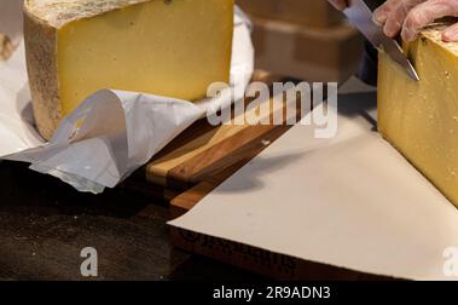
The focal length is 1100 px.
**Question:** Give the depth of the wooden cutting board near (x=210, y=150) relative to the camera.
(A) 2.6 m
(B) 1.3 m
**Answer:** B

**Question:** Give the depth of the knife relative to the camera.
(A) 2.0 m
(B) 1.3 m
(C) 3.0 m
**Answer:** B

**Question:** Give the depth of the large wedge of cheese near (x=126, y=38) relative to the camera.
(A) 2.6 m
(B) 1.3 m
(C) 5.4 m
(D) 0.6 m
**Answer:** B

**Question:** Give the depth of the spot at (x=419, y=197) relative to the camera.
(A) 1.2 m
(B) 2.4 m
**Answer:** A

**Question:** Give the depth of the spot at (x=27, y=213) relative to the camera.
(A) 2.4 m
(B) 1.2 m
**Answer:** B

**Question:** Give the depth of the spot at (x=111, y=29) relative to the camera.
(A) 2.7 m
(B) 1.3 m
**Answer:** B

